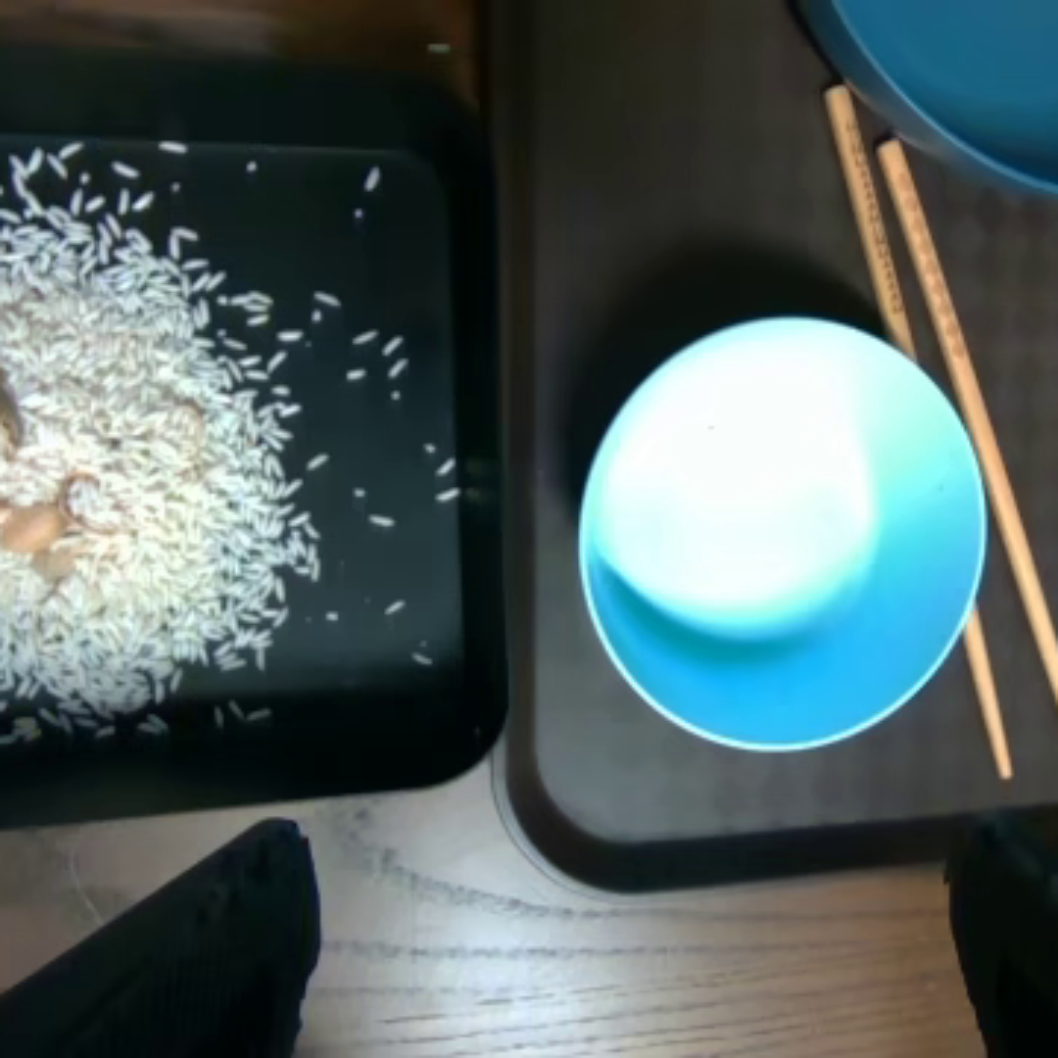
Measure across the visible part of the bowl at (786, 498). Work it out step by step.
Physical size ≈ 12.1 cm
Opposite edges: (781, 318), (781, 747)
Size in the image = 747 − 318 = 429 px
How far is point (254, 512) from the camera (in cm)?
27.5
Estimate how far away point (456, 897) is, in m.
0.305
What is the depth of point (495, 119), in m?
0.275
